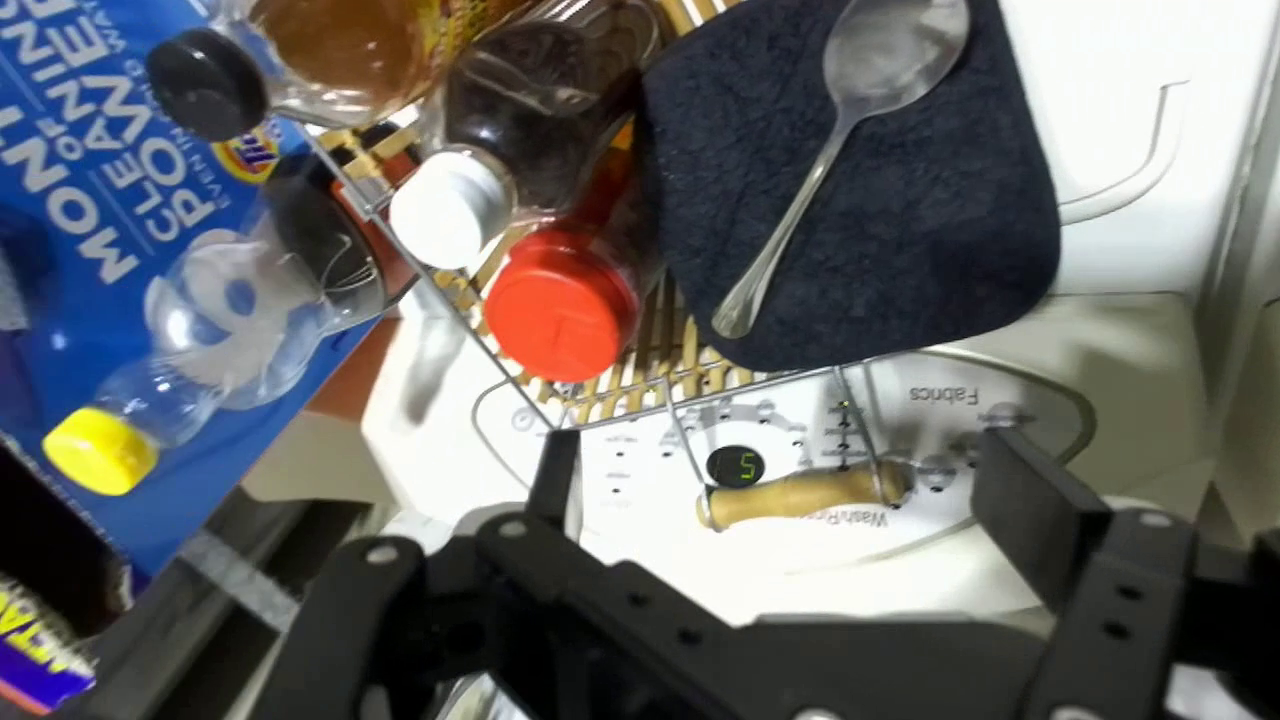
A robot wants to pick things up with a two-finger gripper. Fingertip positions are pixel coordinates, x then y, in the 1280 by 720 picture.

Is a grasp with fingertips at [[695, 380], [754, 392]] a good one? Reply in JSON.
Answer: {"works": false, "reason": "slips"}

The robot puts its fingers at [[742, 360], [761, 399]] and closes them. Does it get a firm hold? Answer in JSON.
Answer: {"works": false, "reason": "slips"}

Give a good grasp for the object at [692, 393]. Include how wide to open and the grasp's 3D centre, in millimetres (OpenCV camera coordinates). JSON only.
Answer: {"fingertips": [[688, 365], [721, 407]], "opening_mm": 32, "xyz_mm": [32, 11, 378]}

